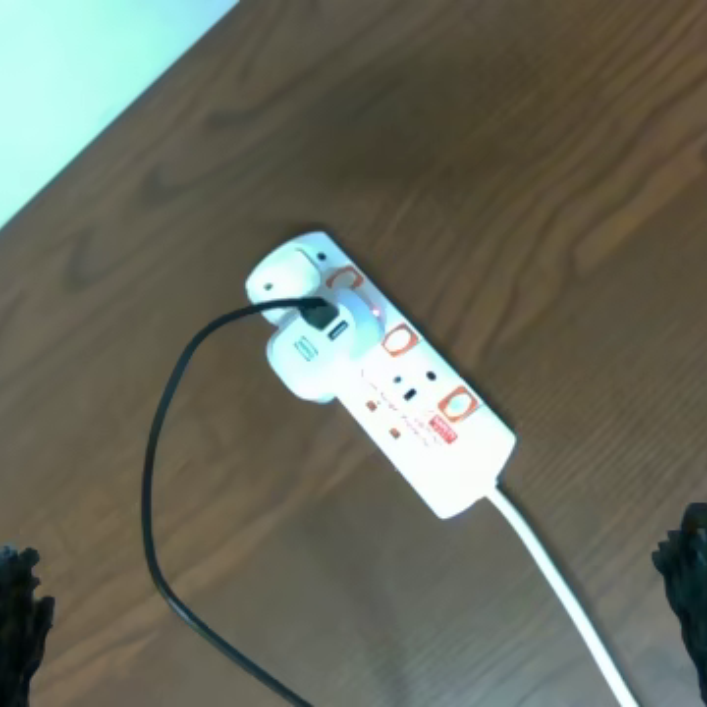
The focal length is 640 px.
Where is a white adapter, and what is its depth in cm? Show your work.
Pixel: (354, 354)
Edges: (261, 262), (485, 496)
Size in pixels = √((485 − 261)² + (496 − 262)²) = 324 px
Real size ≈ 20.8 cm
Depth = focal length × real size ÷ size in pixels = 640 × 20.8 ÷ 324 = 41.1 cm
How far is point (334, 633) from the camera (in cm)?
40.0
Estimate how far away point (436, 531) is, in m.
0.396
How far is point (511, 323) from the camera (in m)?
0.410
